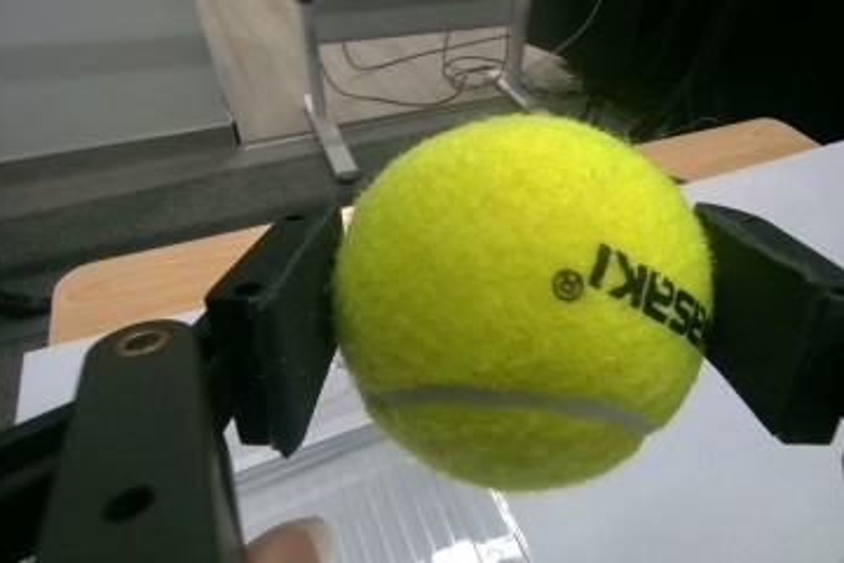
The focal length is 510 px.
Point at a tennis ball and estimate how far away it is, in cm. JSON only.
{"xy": [521, 280], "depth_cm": 7.7}
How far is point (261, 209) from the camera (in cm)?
147.5
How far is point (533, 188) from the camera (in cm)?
8.0
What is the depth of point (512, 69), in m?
2.009
